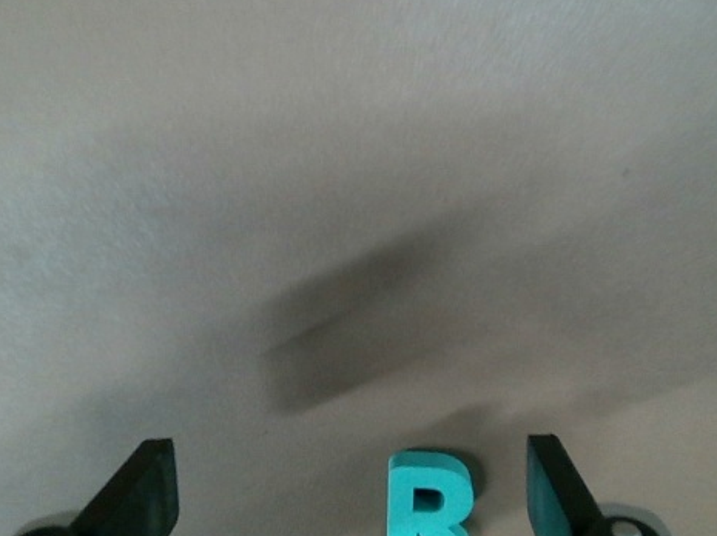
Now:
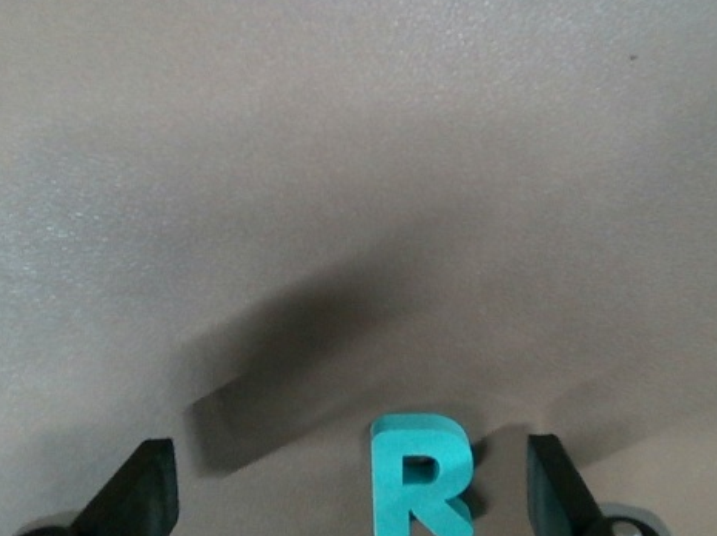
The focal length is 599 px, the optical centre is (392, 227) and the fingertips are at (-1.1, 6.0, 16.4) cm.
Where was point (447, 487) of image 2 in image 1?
[451, 516]
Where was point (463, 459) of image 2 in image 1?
[465, 494]
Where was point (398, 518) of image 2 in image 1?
out of view
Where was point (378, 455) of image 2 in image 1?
[393, 484]
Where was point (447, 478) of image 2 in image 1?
[451, 508]
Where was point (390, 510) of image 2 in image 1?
[401, 532]
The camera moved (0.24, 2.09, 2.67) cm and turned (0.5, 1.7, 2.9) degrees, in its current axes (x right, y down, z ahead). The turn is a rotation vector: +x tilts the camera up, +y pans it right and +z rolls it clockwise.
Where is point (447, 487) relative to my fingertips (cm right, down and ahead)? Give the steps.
In image 1: (451, 516)
Lens distortion: small
Corrected for the turn = (451, 516) rotated by (-0.5, -1.7, -2.9) degrees = (448, 519)
Disparity in y = 519 - 487 = 32 px
Pixels from centre = 519 - 227 = 292 px
Depth = (focal length * move down - pixels from centre * move ahead) / disparity = (599 * 2.09 - 292 * 2.67) / 32 = (1251.91 - 779.64) / 32 = 472.27 / 32 = 14.8 cm
Right of the camera = (x - centre x) * depth / focal length = (447 - 392) * 14.8 / 599 = 1.4 cm
Down from the camera = (y - centre y) * depth / focal length = (487 - 227) * 14.8 / 599 = 6.4 cm
Offset = (right, down, depth) - fingertips = (1.4, 6.4, 14.8) - (-1.1, 6.0, 16.4) = (2.5, 0.4, -1.6) cm
Is that point where the fingertips would close? maybe
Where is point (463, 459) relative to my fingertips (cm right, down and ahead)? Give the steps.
In image 1: (465, 494)
Lens distortion: small
Corrected for the turn = (465, 494) rotated by (-0.5, -1.7, -2.9) degrees = (461, 496)
Disparity in y = 496 - 459 = 37 px
Pixels from centre = 496 - 227 = 269 px
Depth = (focal length * move down - pixels from centre * move ahead) / disparity = (599 * 2.09 - 269 * 2.67) / 37 = (1251.91 - 718.23) / 37 = 533.68 / 37 = 14.4 cm
Right of the camera = (x - centre x) * depth / focal length = (463 - 392) * 14.4 / 599 = 1.7 cm
Down from the camera = (y - centre y) * depth / focal length = (459 - 227) * 14.4 / 599 = 5.6 cm
Offset = (right, down, depth) - fingertips = (1.7, 5.6, 14.4) - (-1.1, 6.0, 16.4) = (2.8, -0.4, -2.0) cm
Is that point where the fingertips would close? maybe
